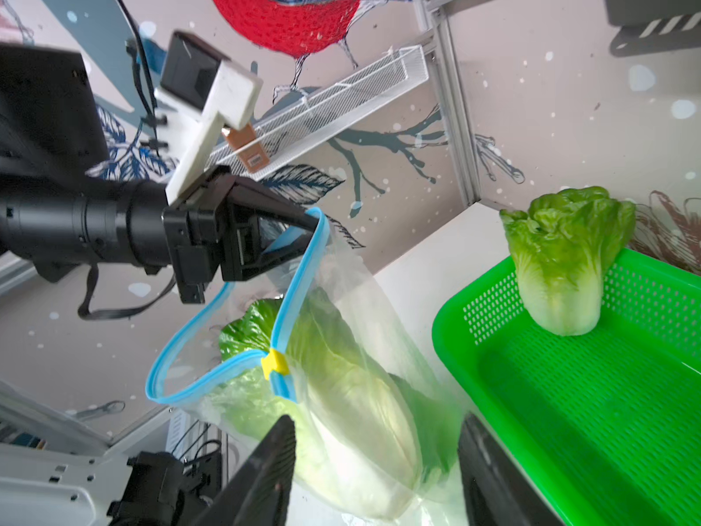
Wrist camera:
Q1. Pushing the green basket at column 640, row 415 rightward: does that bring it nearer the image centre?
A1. no

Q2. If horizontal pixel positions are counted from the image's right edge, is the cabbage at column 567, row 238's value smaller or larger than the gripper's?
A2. smaller

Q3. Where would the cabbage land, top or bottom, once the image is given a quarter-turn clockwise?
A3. bottom

